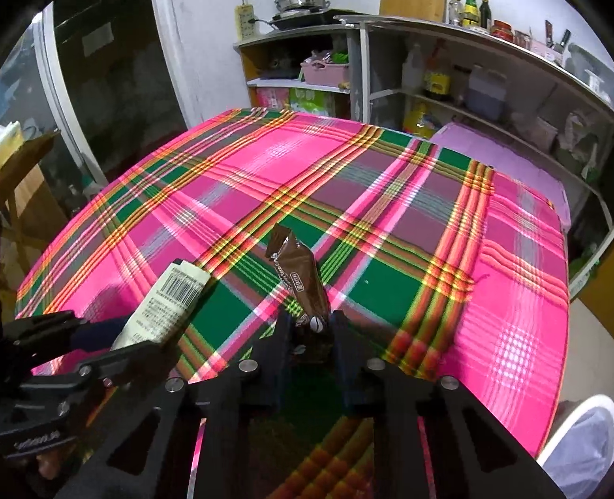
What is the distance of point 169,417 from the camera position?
4.8cm

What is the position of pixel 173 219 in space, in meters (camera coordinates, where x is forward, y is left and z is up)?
(0.208, 0.128, 0.029)

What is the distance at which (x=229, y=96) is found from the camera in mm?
1075

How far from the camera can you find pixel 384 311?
130 mm

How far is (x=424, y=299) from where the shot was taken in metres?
0.13

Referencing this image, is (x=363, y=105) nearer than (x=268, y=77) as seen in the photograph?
Yes

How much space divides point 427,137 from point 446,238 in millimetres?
990

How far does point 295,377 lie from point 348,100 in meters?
1.02

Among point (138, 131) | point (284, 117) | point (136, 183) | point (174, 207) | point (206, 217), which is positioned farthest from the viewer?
point (138, 131)

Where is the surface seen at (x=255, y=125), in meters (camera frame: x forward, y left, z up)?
(0.337, 0.079, 0.192)

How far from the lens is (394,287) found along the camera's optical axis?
0.14 metres

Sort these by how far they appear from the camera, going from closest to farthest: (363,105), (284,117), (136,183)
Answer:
(136,183) → (284,117) → (363,105)

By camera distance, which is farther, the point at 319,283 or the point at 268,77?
the point at 268,77

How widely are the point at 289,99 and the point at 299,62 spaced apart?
21.0cm

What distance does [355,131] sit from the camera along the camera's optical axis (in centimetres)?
28.2

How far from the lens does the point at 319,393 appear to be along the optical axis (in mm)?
105

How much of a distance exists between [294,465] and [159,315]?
0.11m

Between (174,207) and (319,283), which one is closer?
(319,283)

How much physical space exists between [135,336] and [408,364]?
0.506ft

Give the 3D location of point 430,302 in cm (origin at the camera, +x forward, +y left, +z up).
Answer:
(12.8, -7.3, -3.1)

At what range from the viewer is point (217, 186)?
0.761 feet

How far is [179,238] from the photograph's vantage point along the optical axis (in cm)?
19.0

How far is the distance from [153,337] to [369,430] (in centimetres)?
12.6
